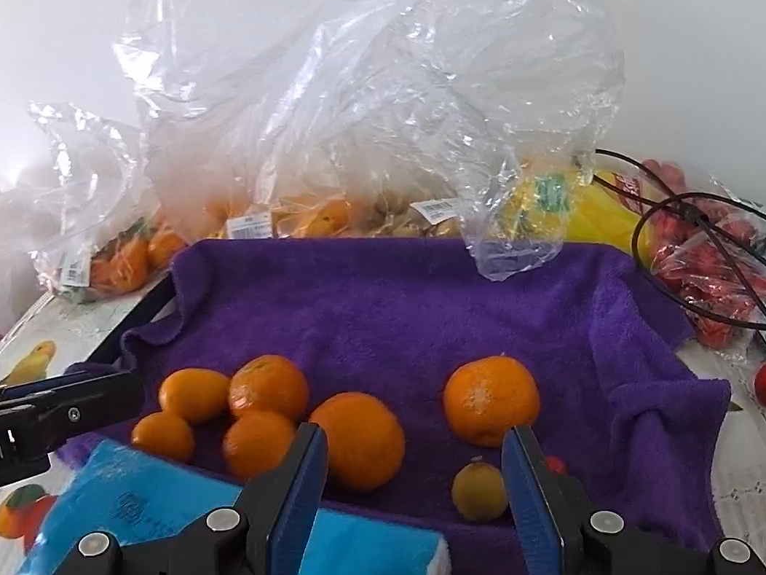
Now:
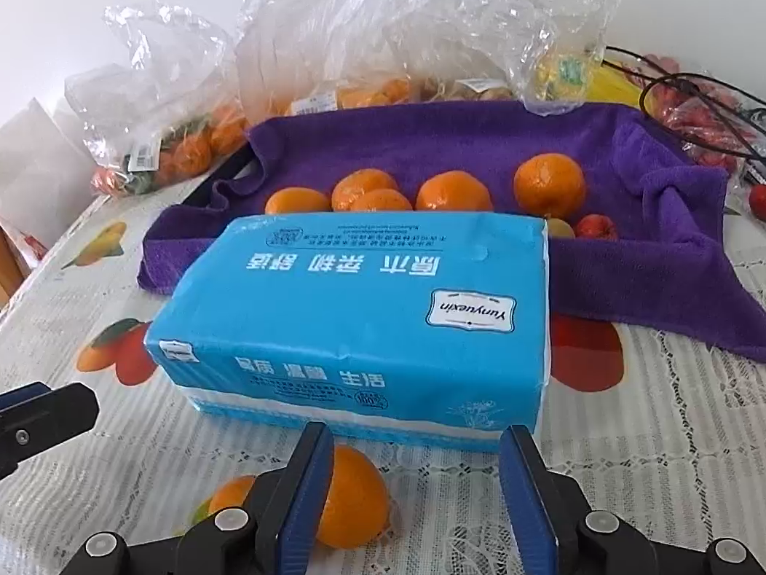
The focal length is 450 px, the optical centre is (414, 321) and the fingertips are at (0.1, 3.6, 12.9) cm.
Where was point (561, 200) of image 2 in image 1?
[501, 429]
